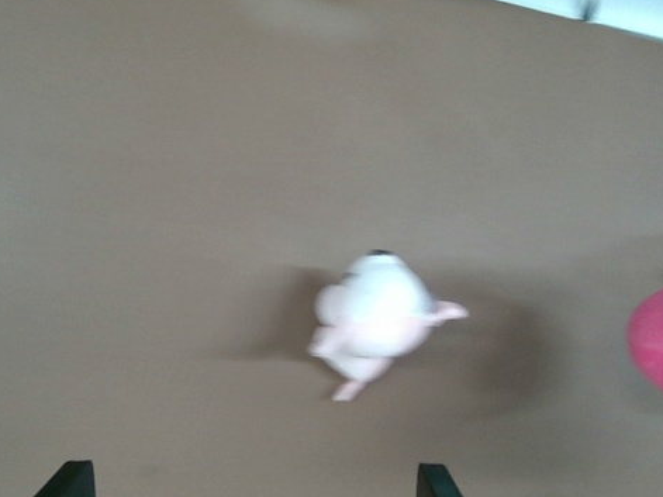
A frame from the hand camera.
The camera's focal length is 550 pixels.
Depth of the spot at (376, 335) from the viewer? [cm] Number only. -> 55.6
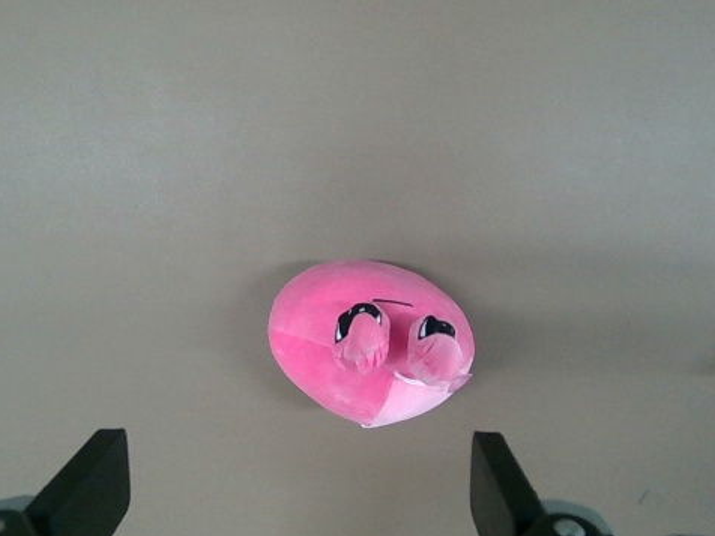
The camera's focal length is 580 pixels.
Depth of the spot at (670, 329) from the viewer? [cm] Number only. -> 65.2
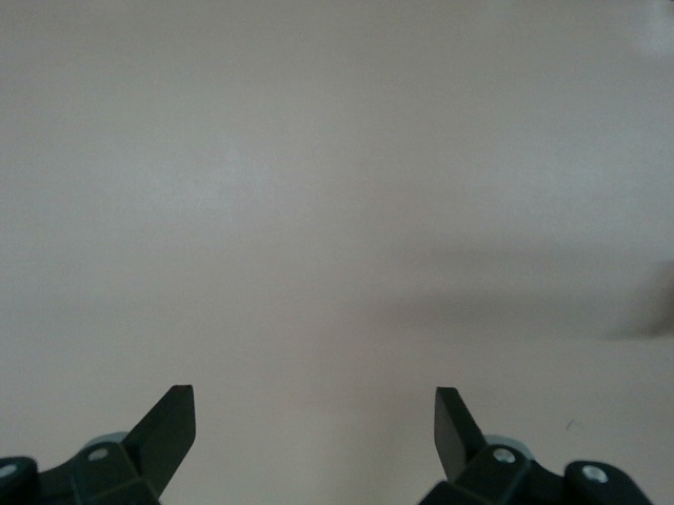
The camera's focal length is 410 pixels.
Depth of the spot at (85, 384) from the viewer? [cm] Number only. -> 65.4
